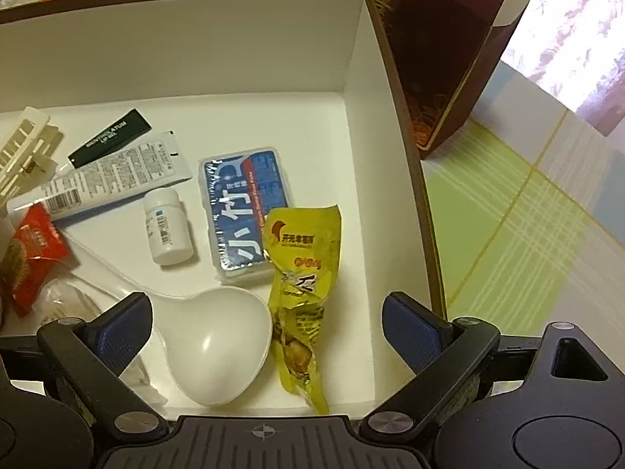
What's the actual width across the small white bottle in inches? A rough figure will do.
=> 1 inch
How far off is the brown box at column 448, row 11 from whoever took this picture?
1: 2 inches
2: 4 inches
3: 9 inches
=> 3: 9 inches
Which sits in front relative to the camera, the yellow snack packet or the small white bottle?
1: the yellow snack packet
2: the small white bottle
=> 1: the yellow snack packet
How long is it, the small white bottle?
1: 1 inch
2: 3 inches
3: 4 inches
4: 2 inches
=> 4: 2 inches
